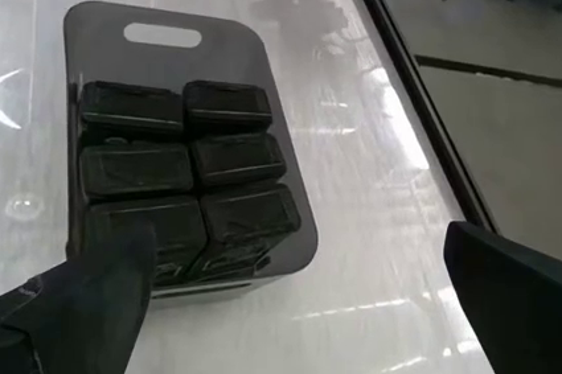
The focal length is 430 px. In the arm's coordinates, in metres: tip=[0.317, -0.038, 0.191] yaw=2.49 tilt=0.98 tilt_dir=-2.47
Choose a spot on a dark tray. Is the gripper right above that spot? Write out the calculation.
Dark tray: pixel (291, 198)
Where the gripper would land: (175, 368)
Error right in the picture ≈ 0.046 m
Error up in the picture ≈ 0.087 m
Picture right, in the arm's axes = (cos(yaw), sin(yaw)) = (cos(2.49), sin(2.49)) = (-0.795, 0.606)
Picture up, in the arm's axes = (-sin(yaw), cos(yaw)) = (-0.606, -0.795)
Move = error right × picture right + error up × picture up = 0.046 × (-0.795, 0.606) + 0.087 × (-0.606, -0.795) = (-0.089, -0.041) m
Goal = tip + move = (0.317, -0.038) + (-0.089, -0.041) = (0.228, -0.079) m
Distance to move = √((-0.089)² + (-0.041)²) = 0.098 m
Lined up (within 0.02 m)? 0.098 ≥ 0.02, so no
